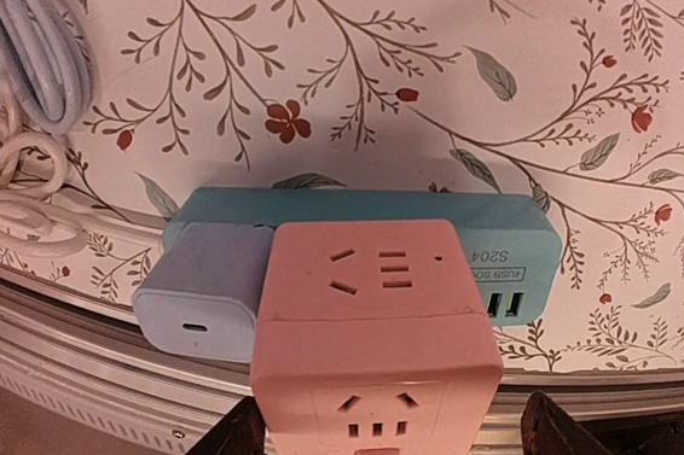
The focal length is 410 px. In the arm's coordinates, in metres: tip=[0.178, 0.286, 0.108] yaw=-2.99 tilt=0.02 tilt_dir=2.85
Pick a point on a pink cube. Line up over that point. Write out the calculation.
Pink cube: pixel (375, 330)
Spot straight below the gripper: (393, 418)
Gap right in the picture ≈ -0.004 m
Gap up in the picture ≈ 0.021 m
Picture right, in the arm's axes = (cos(yaw), sin(yaw)) = (cos(-2.99), sin(-2.99)) = (-0.989, -0.151)
Picture up, in the arm's axes = (-sin(yaw), cos(yaw)) = (0.151, -0.989)
Move = gap right × picture right + gap up × picture up = -0.004 × (-0.989, -0.151) + 0.021 × (0.151, -0.989) = (0.007, -0.020) m
New position = tip + move = (0.178, 0.286) + (0.007, -0.020) = (0.185, 0.266) m
Length of the move = √(0.007² + (-0.020)²) = 0.021 m
Lined up before moving (within 0.02 m)? 0.021 ≥ 0.02, so no
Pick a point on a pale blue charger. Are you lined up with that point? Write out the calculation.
Pale blue charger: pixel (200, 293)
Spot straight below the gripper: (393, 418)
Gap right in the picture ≈ -0.054 m
Gap up in the picture ≈ 0.020 m
Picture right, in the arm's axes = (cos(yaw), sin(yaw)) = (cos(-2.99), sin(-2.99)) = (-0.989, -0.151)
Picture up, in the arm's axes = (-sin(yaw), cos(yaw)) = (0.151, -0.989)
Move = gap right × picture right + gap up × picture up = -0.054 × (-0.989, -0.151) + 0.020 × (0.151, -0.989) = (0.056, -0.012) m
New position = tip + move = (0.178, 0.286) + (0.056, -0.012) = (0.234, 0.274) m
Length of the move = √(0.056² + (-0.012)²) = 0.057 m
Lined up (within 0.02 m)? 0.057 ≥ 0.02, so no
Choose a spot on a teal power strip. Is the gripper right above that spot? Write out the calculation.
Teal power strip: pixel (483, 227)
Spot straight below the gripper: (393, 418)
Gap right in the picture ≈ 0.036 m
Gap up in the picture ≈ 0.016 m
Picture right, in the arm's axes = (cos(yaw), sin(yaw)) = (cos(-2.99), sin(-2.99)) = (-0.989, -0.151)
Picture up, in the arm's axes = (-sin(yaw), cos(yaw)) = (0.151, -0.989)
Move = gap right × picture right + gap up × picture up = 0.036 × (-0.989, -0.151) + 0.016 × (0.151, -0.989) = (-0.033, -0.021) m
New position = tip + move = (0.178, 0.286) + (-0.033, -0.021) = (0.145, 0.265) m
Length of the move = √((-0.033)² + (-0.021)²) = 0.039 m
Lined up (within 0.02 m)? 0.039 ≥ 0.02, so no
